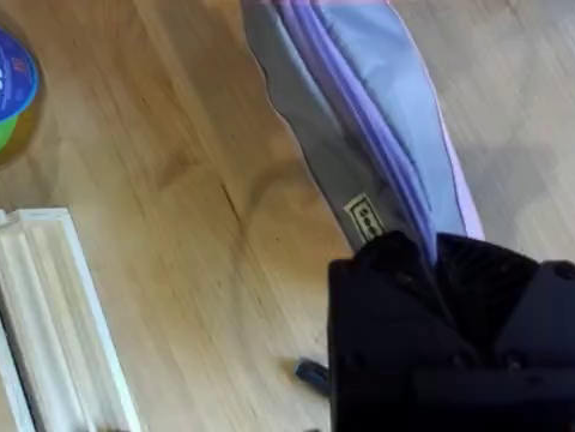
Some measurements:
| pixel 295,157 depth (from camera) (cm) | 29.5 |
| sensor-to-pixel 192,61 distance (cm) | 31.7 |
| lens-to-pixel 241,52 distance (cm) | 30.6 |
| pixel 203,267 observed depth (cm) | 31.8 |
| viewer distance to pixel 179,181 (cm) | 32.2 |
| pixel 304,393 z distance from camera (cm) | 29.6 |
